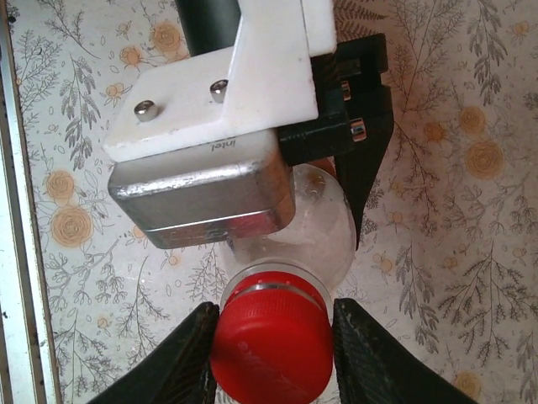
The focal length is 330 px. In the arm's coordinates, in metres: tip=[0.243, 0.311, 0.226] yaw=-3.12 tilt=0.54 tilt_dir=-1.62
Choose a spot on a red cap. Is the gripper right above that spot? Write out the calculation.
Red cap: at (269, 341)
Going straight down, the gripper lands at: (277, 314)
Offset right in the image ~ -0.003 m
Offset up in the image ~ -0.001 m
Image right, in the arm's axes = (cos(yaw), sin(yaw)) = (cos(-3.12), sin(-3.12)) = (-1.000, -0.022)
Image up, in the arm's axes = (-sin(yaw), cos(yaw)) = (0.022, -1.000)
Move = offset right * image right + offset up * image up = -0.003 * (-1.000, -0.022) + (-0.001) * (0.022, -1.000) = (0.003, 0.001) m
New position = tip + move = (0.243, 0.311) + (0.003, 0.001) = (0.246, 0.312) m
Distance to move = sqrt(0.003**2 + 0.001**2) = 0.003 m
Lined up (within 0.02 m)? 0.003 < 0.02, so yes
